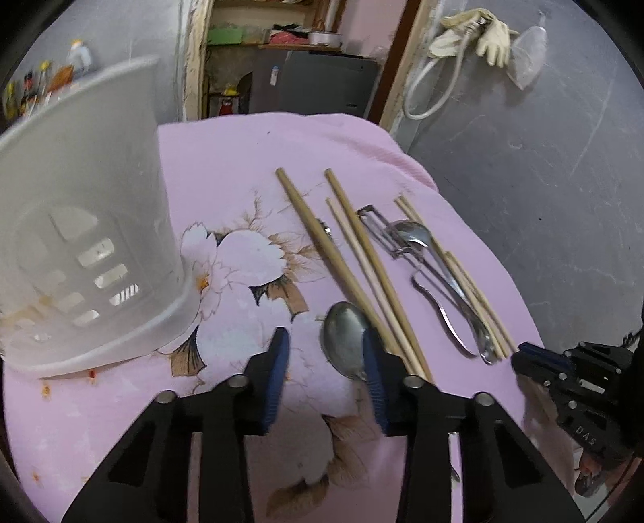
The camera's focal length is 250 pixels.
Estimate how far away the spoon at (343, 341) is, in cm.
14.0
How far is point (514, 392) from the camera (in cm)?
13.1
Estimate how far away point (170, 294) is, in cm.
10.3
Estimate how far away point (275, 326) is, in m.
0.134
